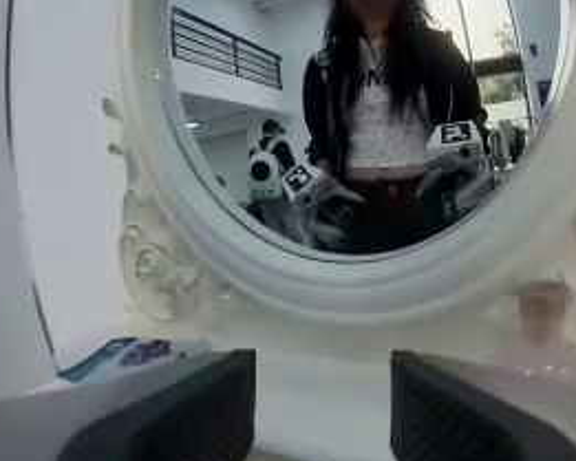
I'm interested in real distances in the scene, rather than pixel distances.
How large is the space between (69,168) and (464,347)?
656 mm

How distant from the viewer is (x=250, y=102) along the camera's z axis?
353 mm

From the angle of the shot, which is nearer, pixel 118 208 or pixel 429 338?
pixel 429 338

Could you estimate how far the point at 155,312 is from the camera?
43.7 cm

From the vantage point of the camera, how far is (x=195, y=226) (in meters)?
0.360

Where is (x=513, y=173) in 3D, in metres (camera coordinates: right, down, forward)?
(0.167, -0.039, 0.214)

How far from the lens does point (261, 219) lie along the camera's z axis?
0.360m

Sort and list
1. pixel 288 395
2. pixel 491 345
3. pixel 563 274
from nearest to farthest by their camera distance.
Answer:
1. pixel 563 274
2. pixel 491 345
3. pixel 288 395

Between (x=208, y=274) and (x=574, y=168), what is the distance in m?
0.360

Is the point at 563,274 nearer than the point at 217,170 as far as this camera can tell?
Yes

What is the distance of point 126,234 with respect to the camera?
437 millimetres

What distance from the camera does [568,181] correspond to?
178 mm

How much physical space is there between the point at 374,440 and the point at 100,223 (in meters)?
0.488

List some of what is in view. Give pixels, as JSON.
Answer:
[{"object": "bottle", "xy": [546, 314]}, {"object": "mirror", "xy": [371, 45]}]

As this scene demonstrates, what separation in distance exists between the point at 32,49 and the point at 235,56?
0.661m

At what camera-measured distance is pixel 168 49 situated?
37.7 cm

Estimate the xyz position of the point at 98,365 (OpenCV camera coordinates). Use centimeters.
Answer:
(-21.9, 15.9, 35.7)

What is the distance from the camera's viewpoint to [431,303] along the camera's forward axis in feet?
0.808
